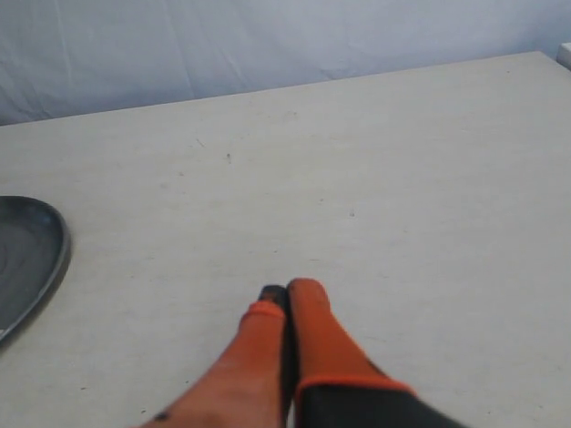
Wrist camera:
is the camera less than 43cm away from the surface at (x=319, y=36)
no
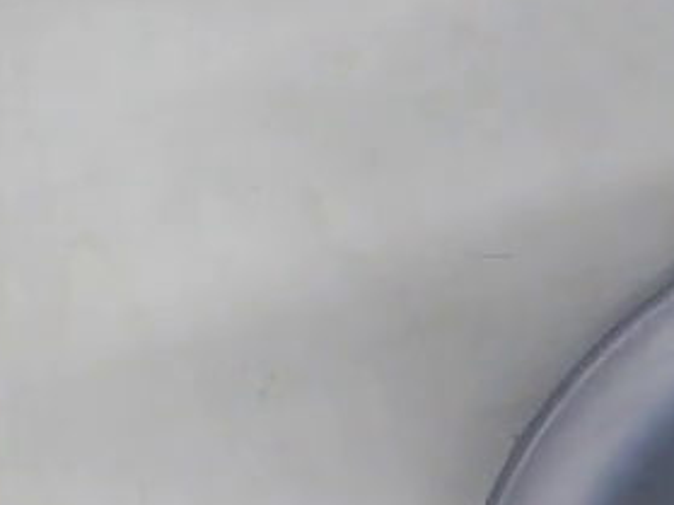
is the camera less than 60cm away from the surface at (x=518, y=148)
yes
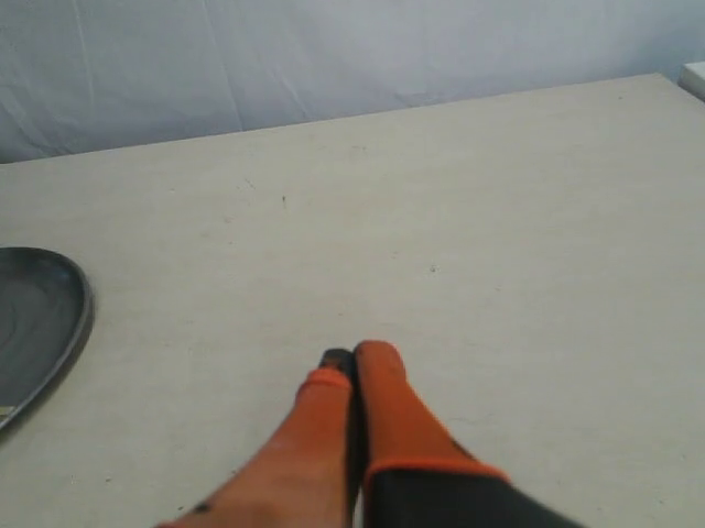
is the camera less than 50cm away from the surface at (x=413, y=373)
yes
